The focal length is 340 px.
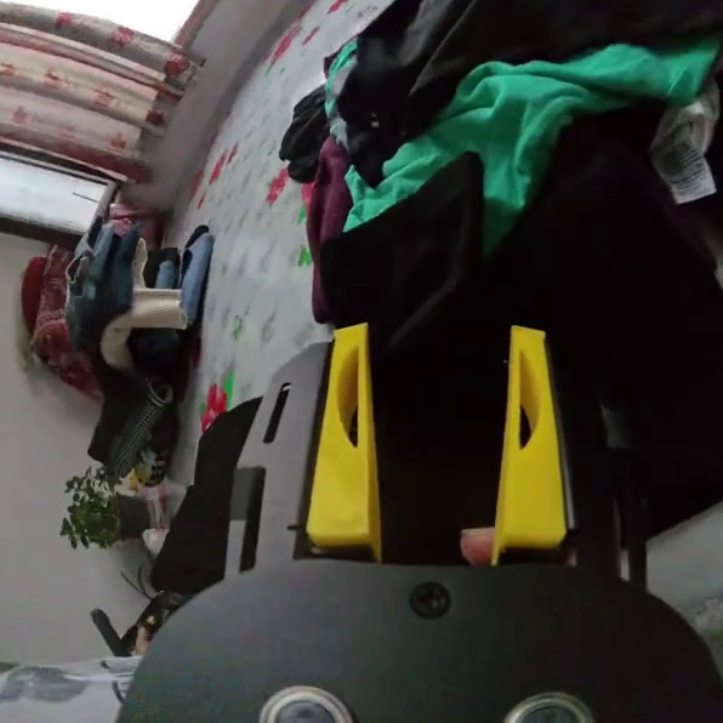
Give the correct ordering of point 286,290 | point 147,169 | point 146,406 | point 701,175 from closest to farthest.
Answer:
1. point 701,175
2. point 286,290
3. point 146,406
4. point 147,169

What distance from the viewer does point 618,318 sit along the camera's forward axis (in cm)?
16.7

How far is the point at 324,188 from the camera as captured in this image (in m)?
0.453

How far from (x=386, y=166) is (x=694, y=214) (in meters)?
0.271

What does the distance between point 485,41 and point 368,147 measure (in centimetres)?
17.1

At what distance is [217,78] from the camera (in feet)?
4.492

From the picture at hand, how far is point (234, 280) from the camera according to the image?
767mm

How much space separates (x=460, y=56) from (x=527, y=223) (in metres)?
0.147

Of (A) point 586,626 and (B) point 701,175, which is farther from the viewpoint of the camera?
(B) point 701,175

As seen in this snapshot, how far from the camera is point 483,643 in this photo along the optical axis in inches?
1.56

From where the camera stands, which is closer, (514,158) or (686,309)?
(686,309)

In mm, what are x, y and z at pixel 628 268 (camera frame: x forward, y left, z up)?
(155, -156, 53)

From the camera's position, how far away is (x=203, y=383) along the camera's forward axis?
0.862 metres

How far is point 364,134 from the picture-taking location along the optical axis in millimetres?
330

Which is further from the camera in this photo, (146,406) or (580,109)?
(146,406)

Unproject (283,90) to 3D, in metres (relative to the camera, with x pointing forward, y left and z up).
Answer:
(0.829, 0.271, 0.801)

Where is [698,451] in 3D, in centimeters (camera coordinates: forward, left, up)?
(13.7, -20.0, -6.1)

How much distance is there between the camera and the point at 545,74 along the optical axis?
0.148m

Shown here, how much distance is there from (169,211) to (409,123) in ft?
7.728

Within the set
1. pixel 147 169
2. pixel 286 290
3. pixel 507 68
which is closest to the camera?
pixel 507 68

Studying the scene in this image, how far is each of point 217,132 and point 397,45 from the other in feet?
5.555

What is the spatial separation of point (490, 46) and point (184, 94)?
2005mm

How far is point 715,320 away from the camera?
128 millimetres
